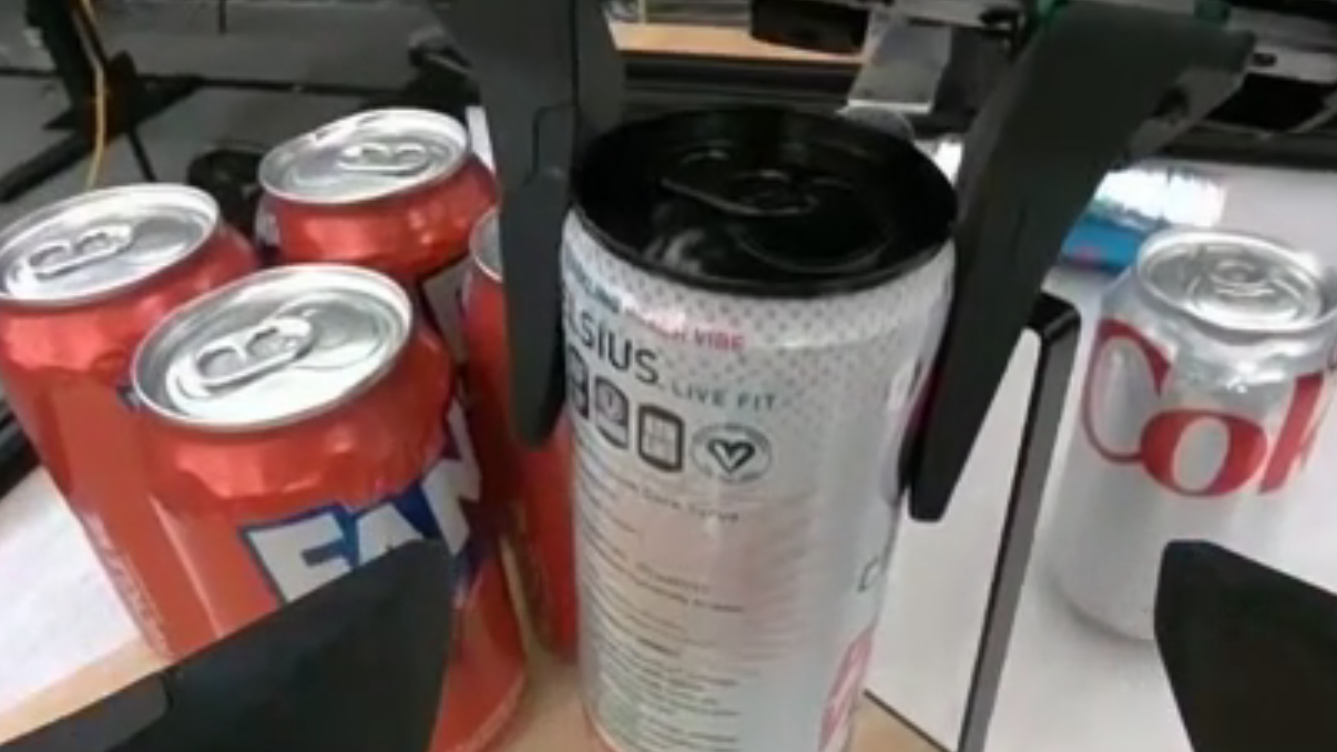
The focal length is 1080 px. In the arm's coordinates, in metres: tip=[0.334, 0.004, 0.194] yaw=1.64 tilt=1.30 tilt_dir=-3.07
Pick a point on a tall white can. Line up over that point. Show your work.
Tall white can: pixel (740, 537)
Where the gripper would land: below the image
Error right in the image ~ -0.004 m
Error up in the image ~ 0.037 m
Image right, in the arm's axes = (cos(yaw), sin(yaw)) = (cos(1.64), sin(1.64)) = (-0.069, 0.998)
Image up, in the arm's axes = (-sin(yaw), cos(yaw)) = (-0.998, -0.069)
Move = error right * image right + error up * image up = -0.004 * (-0.069, 0.998) + 0.037 * (-0.998, -0.069) = (-0.037, -0.007) m
Target = tip + move = (0.334, 0.004) + (-0.037, -0.007) = (0.297, -0.003) m
Length of the move = sqrt((-0.037)**2 + (-0.007)**2) = 0.038 m
Already lined up (within 0.02 m)? 0.038 >= 0.02, so no
